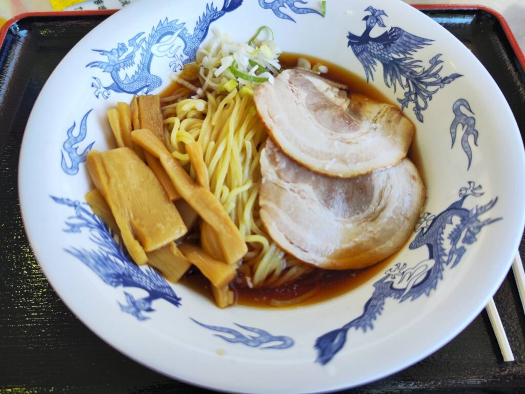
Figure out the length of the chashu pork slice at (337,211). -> about 3.3 inches
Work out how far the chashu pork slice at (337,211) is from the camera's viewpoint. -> about 10.5 inches
